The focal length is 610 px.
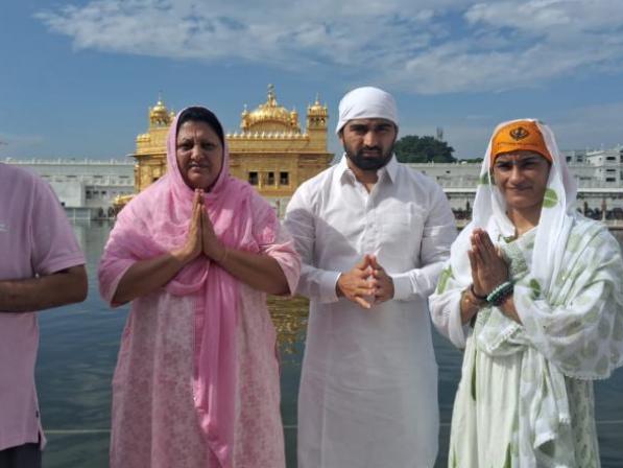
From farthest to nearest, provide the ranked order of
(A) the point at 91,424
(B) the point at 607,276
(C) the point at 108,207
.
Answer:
(C) the point at 108,207
(A) the point at 91,424
(B) the point at 607,276

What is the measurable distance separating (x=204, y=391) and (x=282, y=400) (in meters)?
2.63

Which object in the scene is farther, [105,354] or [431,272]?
[105,354]

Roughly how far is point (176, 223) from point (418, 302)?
1067 millimetres

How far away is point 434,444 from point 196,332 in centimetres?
114

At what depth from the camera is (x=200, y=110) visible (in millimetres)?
2262

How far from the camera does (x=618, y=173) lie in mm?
49450

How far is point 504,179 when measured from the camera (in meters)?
2.03

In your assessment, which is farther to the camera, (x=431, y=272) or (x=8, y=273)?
(x=431, y=272)

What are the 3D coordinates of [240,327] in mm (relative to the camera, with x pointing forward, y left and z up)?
(2214, 257, -338)

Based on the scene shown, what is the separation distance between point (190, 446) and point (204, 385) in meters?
0.22

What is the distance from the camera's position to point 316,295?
2.50m

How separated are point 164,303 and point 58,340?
191 inches

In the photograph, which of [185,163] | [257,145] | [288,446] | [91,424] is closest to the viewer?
[185,163]

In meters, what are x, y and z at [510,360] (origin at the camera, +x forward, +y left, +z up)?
(1.96, -0.63, -0.40)

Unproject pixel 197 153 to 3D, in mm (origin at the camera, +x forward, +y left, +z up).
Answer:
(2221, 413, 294)

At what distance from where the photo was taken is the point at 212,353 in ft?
6.94

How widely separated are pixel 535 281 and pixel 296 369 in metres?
3.88

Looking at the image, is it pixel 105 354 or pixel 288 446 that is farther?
pixel 105 354

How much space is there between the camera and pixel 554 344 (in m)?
1.82

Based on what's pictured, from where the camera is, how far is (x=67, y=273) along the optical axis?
1994 millimetres

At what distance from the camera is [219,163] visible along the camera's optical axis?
229 cm

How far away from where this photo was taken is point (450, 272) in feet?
7.30
